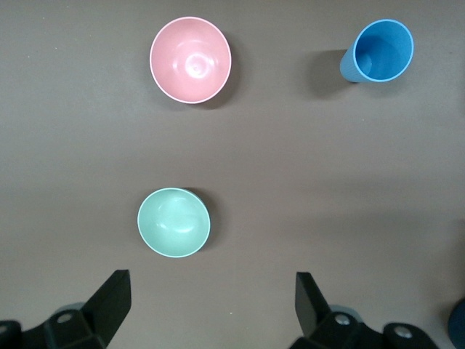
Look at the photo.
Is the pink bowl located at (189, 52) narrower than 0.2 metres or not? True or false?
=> True
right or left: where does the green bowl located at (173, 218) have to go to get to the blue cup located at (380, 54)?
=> right
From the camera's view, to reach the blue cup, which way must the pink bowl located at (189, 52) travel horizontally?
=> right
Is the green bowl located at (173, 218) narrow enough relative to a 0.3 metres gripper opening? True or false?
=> True
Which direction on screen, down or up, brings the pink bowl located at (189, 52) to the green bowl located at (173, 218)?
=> down
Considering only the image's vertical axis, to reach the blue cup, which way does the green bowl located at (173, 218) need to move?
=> up
